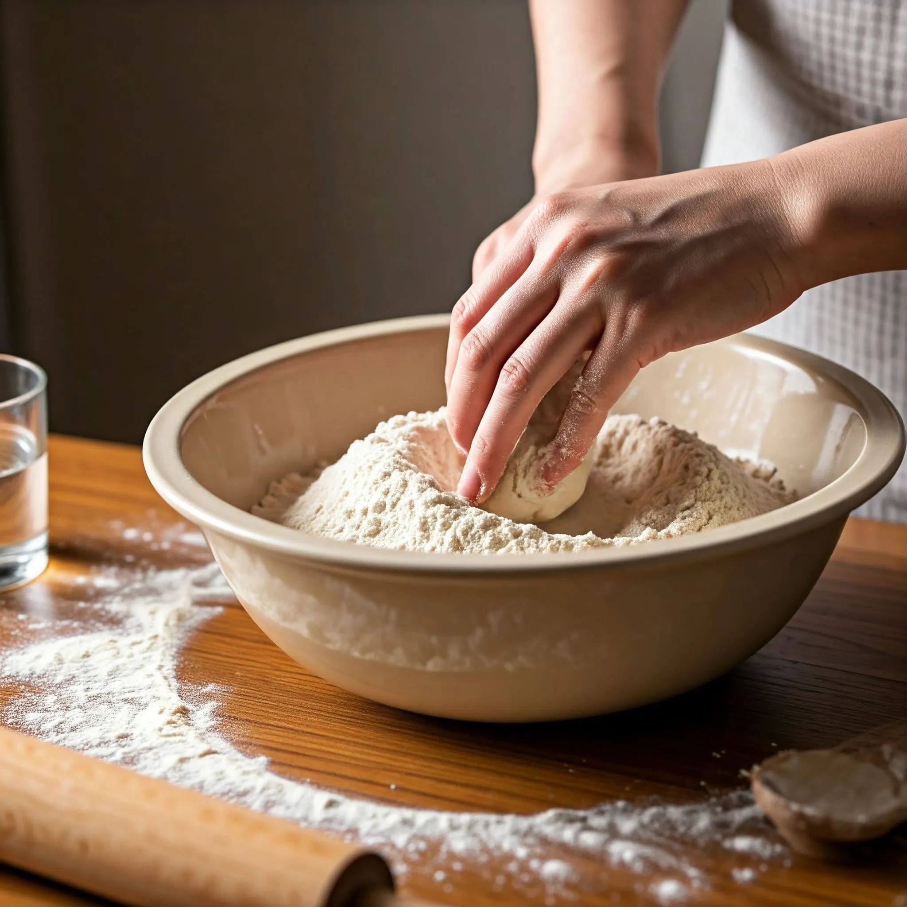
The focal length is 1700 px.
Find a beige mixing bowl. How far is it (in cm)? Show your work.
Pixel: (520, 598)
Edges: (155, 484), (835, 533)
Size in pixels = √((835 − 155)² + (533 − 484)²) = 682 px
Real size ≈ 29.5 cm
Distance from the camera = focal length × real size ÷ size in pixels = 1700 × 29.5 ÷ 682 = 73.5 cm
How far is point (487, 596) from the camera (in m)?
0.690
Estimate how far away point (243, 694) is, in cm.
80.9
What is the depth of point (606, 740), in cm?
76.3
